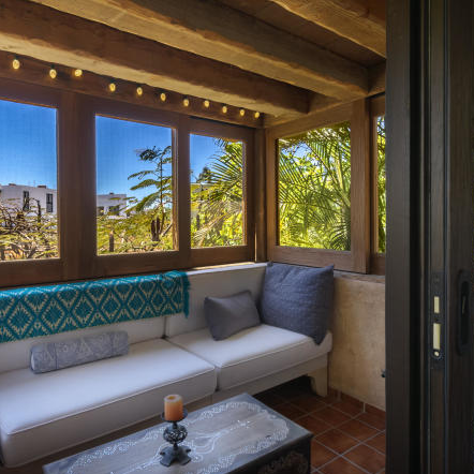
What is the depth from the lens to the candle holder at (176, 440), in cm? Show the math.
Edge pixels: (175, 420), (175, 464)
Actual size across the line of sight ~ 17.2 cm
Size in pixels = 464 - 420 = 44 px
Focal length ~ 340 px
Depth = focal length * actual size / size in pixels = 340 * 17.2 / 44 = 132.9 cm
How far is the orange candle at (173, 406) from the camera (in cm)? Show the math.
Edge pixels: (173, 394), (173, 422)
Actual size across the line of sight ~ 10.8 cm
Size in pixels = 422 - 394 = 28 px
Depth = focal length * actual size / size in pixels = 340 * 10.8 / 28 = 131.1 cm
